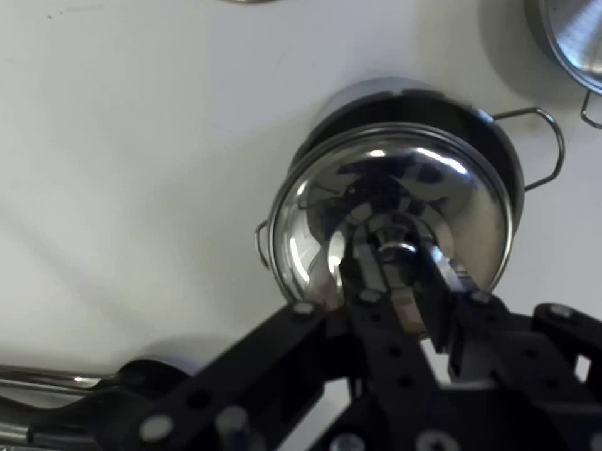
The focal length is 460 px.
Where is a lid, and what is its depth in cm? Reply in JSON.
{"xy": [393, 170], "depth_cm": 17.4}
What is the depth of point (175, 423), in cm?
8.3
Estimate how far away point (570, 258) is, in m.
0.270
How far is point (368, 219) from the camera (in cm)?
17.3
